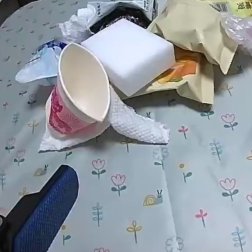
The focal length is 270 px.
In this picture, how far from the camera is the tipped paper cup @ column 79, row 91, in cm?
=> approx. 25.6 centimeters
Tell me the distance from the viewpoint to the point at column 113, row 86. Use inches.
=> approx. 11.2 inches
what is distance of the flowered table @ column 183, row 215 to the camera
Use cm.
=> approx. 23.5 centimeters
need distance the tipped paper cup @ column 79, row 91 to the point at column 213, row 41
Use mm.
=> approx. 153 millimeters
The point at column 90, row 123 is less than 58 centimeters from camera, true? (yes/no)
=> yes
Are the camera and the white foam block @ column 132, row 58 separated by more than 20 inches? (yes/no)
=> no
